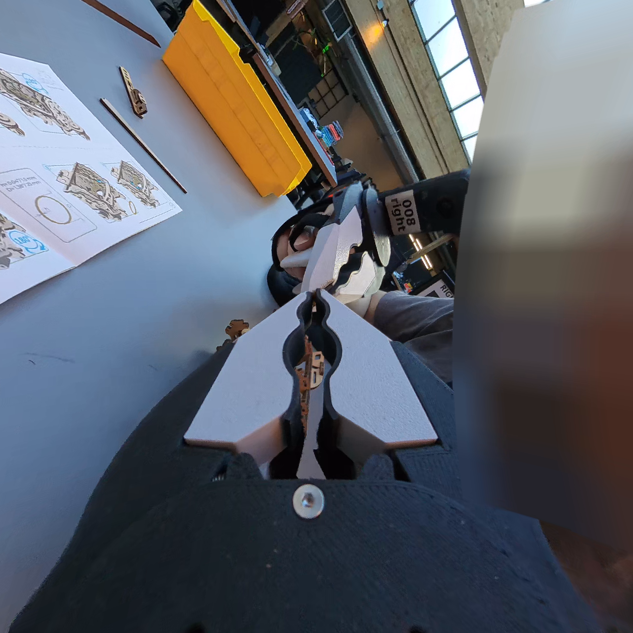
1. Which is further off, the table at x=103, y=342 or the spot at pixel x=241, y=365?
table at x=103, y=342
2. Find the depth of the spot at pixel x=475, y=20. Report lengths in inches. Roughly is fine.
133
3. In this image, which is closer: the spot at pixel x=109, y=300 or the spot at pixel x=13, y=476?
spot at pixel x=13, y=476
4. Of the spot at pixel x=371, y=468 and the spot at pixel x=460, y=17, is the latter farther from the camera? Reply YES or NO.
YES
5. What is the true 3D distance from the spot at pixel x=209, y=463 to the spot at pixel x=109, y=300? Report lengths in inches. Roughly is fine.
6
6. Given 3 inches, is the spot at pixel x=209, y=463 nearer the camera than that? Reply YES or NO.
YES
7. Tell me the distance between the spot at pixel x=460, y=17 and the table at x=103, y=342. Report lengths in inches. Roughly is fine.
221
